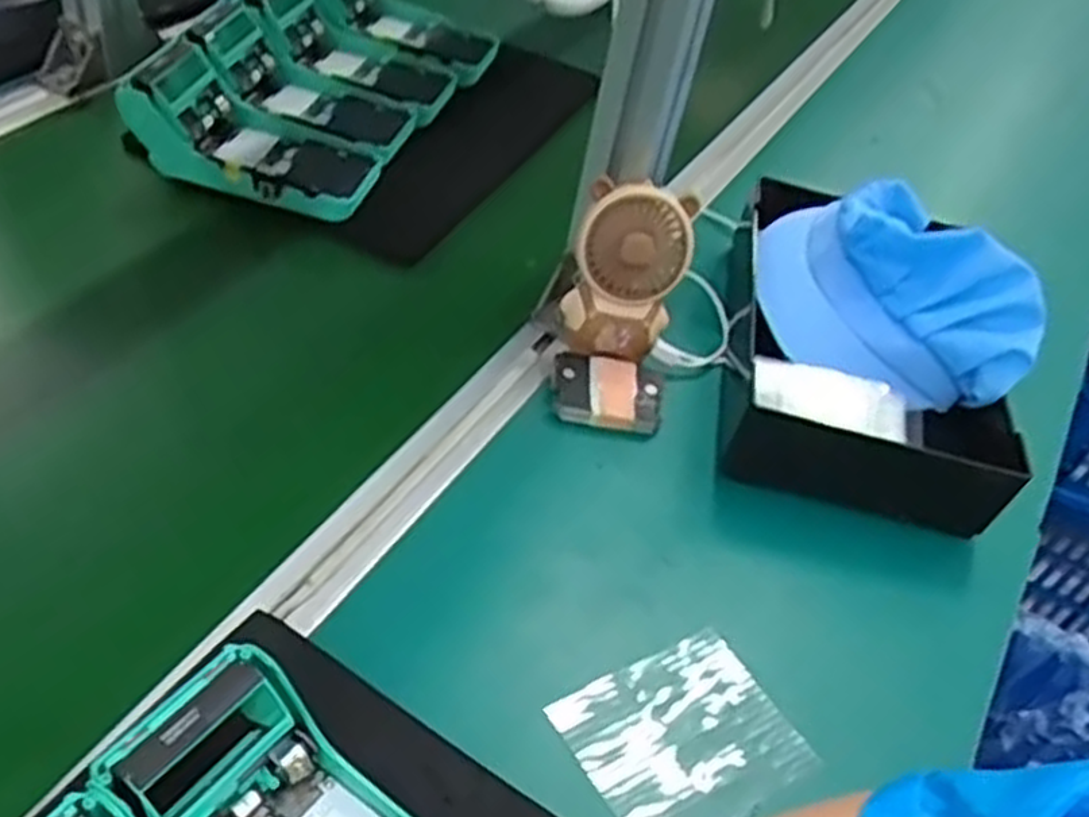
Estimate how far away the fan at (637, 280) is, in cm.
60.2
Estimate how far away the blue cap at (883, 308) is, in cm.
63.2
